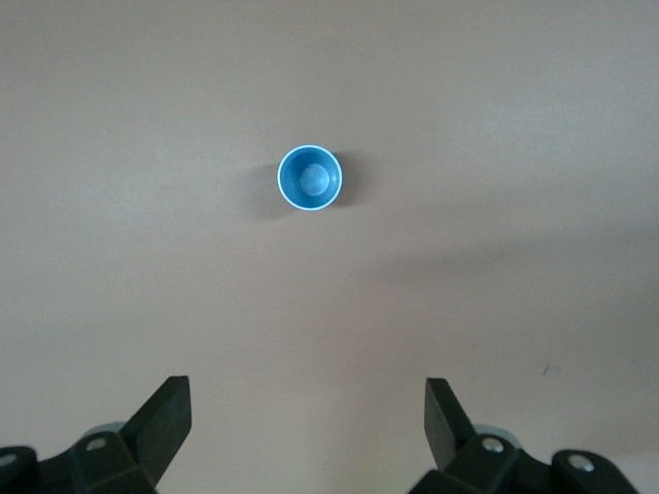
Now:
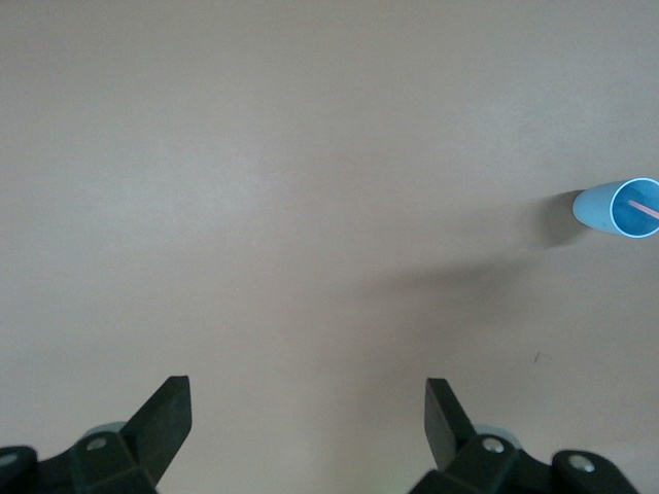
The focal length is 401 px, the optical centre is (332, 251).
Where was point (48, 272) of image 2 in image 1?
[41, 276]
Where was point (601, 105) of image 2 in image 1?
[621, 112]
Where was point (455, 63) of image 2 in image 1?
[472, 65]
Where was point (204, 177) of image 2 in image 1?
[206, 180]
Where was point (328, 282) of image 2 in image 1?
[335, 291]
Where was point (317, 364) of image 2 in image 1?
[322, 374]
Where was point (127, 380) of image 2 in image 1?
[124, 389]
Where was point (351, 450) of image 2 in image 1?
[355, 461]
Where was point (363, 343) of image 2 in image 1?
[370, 353]
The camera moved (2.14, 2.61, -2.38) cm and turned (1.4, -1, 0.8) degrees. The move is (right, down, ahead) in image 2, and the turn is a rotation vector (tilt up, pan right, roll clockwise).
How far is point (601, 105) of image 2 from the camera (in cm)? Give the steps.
Same point in image 1: (621, 112)
Lens distortion: small
Without the rotation = (621, 112) rotated by (-1.4, 1, -0.8) degrees = (627, 117)
Shift in x = 627 − 601 = 26 px
Pixels from centre = 627 − 332 = 295 px
Depth = (focal length × move right − pixels from centre × move ahead) ÷ shift = (401 × 2.14 − 295 × (-2.38)) ÷ 26 = (858.14 − (-702.1)) ÷ 26 = 1560.24 ÷ 26 = 60.0 cm
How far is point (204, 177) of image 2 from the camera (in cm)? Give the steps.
Same point in image 1: (206, 180)
Lens distortion: small
Without the rotation = (206, 180) rotated by (-1.4, 1, -0.8) degrees = (213, 192)
Shift in y = 192 − 177 = 15 px
Pixels from centre = 192 − 251 = -59 px
Depth = (focal length × move down − pixels from centre × move ahead) ÷ shift = (401 × 2.61 − (-59) × (-2.38)) ÷ 15 = (1046.61 − 140.42) ÷ 15 = 906.19 ÷ 15 = 60.4 cm
